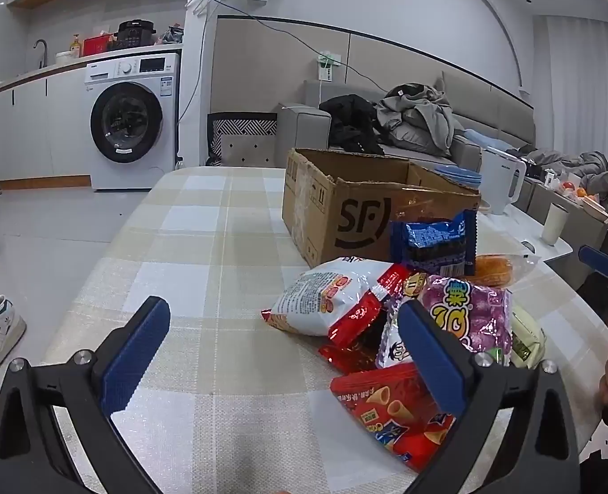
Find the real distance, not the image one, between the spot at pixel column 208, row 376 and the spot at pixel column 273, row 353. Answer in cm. 6.1
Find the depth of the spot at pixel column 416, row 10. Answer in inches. 79.8
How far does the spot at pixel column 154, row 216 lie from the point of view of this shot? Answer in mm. 409
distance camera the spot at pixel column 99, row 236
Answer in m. 1.220
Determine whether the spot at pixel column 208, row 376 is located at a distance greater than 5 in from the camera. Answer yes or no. Yes
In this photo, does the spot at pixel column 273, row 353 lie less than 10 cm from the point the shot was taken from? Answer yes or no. No
